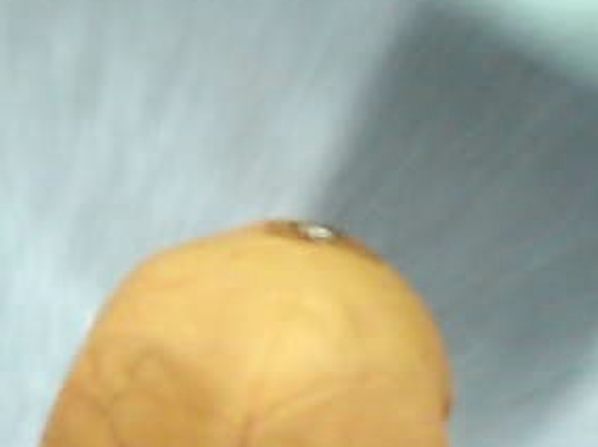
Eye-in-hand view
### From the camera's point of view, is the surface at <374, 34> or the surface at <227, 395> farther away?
The surface at <374, 34>

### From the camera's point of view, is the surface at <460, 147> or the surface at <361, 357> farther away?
The surface at <460, 147>

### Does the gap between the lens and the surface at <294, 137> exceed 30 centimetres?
No

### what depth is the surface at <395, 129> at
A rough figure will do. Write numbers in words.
Eighteen centimetres

